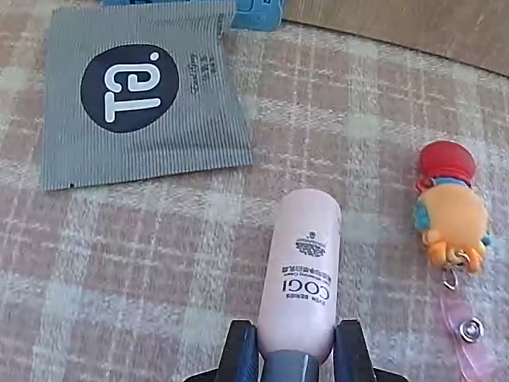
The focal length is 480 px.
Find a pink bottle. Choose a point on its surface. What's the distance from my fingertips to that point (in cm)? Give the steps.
Where the fingertips would meet: at (296, 334), depth: about 13.1 cm
Pink bottle: at (294, 336), depth: about 10.9 cm
Forward = object depth - fingertip depth = 10.9 - 13.1 = -2.2 cm
Right of the fingertips: about 0.0 cm
Down from the fingertips: about -0.5 cm
Straight-line distance = sqrt(forward^2 + right^2 + down^2) = sqrt((-2.2)^2 + 0.0^2 + (-0.5)^2) = 2.3 cm
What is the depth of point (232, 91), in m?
0.14
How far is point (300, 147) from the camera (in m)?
0.14
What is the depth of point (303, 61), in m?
0.15
